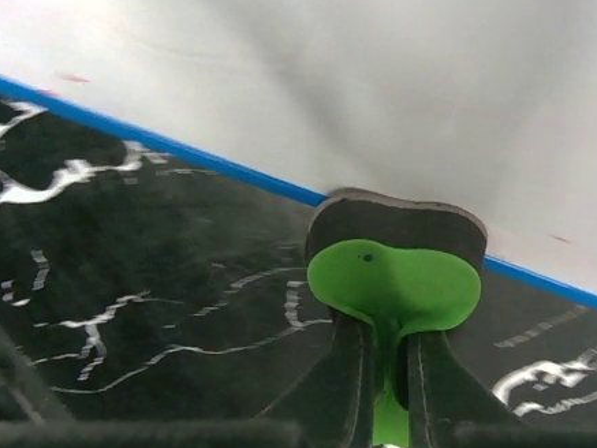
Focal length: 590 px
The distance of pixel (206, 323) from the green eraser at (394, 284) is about 8.1 centimeters.
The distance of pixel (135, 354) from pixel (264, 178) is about 7.6 centimeters.
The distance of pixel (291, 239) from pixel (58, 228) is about 6.6 centimeters.
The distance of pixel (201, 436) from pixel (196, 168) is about 12.8 centimeters.
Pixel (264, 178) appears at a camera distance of 15.6 centimeters.
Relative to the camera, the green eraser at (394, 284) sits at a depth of 11.7 centimeters.
